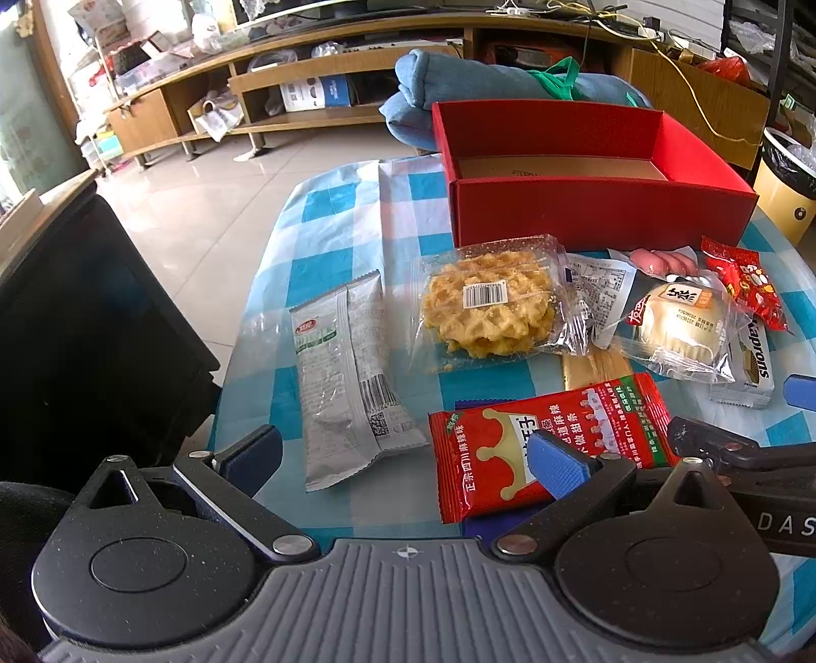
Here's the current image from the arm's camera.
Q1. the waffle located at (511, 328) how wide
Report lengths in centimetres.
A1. 7.8 centimetres

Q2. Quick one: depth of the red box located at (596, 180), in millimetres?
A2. 223 millimetres

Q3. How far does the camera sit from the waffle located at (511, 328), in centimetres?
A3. 21.0 centimetres

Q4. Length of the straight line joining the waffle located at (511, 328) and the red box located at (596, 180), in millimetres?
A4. 127 millimetres

